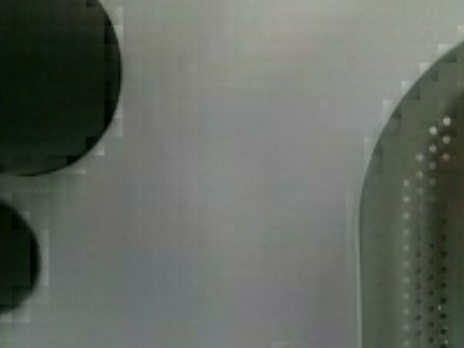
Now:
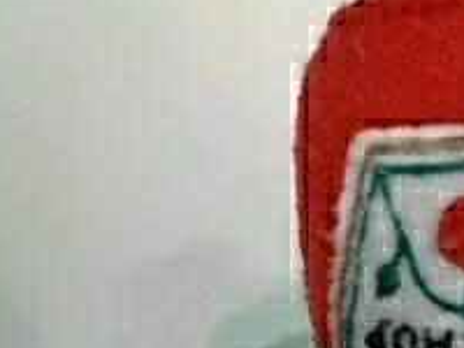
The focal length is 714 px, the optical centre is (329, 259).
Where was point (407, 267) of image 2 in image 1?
moved
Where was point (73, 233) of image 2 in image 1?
out of view
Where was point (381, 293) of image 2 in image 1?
moved
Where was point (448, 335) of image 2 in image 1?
moved
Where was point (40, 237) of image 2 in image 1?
out of view
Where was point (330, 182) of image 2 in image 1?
moved
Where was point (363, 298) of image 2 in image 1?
moved
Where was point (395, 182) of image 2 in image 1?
moved
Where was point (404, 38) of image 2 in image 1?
moved
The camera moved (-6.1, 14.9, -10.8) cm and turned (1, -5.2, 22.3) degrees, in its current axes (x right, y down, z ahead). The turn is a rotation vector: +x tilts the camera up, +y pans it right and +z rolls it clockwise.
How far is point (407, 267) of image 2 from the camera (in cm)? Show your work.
Match in image 1: it moved, so can't triangulate
Depth by eye: about 12.2 cm
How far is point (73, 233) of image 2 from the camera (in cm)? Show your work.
Match in image 1: out of view, so can't triangulate
Depth by eye: about 45.3 cm
